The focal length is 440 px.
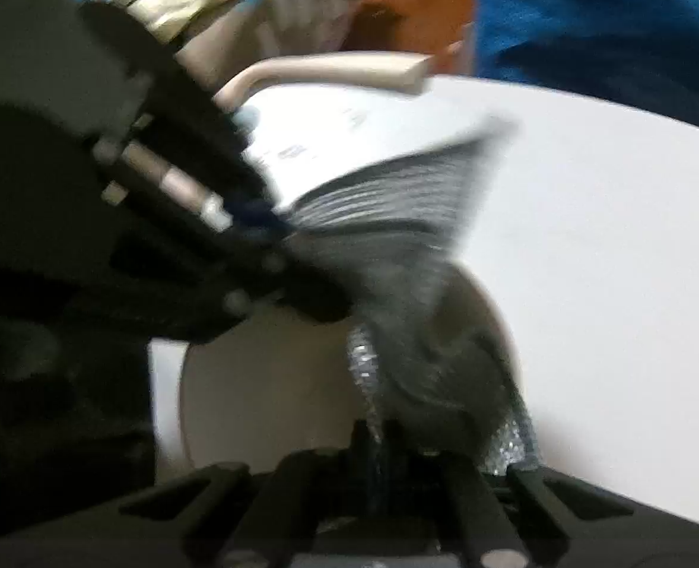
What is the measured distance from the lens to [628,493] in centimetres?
15.3

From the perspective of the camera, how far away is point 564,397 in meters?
0.175

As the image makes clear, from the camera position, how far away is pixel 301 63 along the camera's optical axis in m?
0.264

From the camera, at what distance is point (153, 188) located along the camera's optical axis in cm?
10.3

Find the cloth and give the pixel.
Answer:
[422, 275]

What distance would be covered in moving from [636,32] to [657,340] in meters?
0.254

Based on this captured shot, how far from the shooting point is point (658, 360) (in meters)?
0.169

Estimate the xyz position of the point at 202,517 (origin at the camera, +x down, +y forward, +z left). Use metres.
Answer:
(0.038, 0.064, 0.025)

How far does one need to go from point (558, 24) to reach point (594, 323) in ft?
0.893

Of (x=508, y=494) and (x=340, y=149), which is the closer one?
(x=508, y=494)

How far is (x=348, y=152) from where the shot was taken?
9.42 inches

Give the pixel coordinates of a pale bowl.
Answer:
(269,383)

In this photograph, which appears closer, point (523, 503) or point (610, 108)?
point (523, 503)

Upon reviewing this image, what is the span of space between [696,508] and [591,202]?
16.4 cm

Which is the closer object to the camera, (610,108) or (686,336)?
(686,336)

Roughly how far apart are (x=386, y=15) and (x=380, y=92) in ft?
4.107

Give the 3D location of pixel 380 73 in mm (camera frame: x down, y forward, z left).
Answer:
(-128, 247, -17)

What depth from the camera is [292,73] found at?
26.8 centimetres

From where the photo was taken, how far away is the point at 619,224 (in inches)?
7.66
